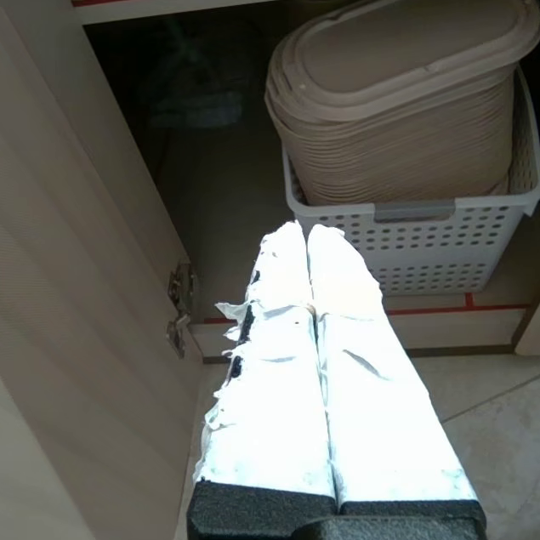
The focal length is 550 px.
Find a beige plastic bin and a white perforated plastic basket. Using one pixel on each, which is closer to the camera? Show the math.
Beige plastic bin: at (389, 79), depth ≈ 47.7 cm
White perforated plastic basket: at (430, 245), depth ≈ 62.4 cm
Compare the depths: 47.7 < 62.4
Closer to the camera: beige plastic bin
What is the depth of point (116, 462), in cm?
49.3
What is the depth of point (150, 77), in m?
0.974
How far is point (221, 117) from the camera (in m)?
0.975
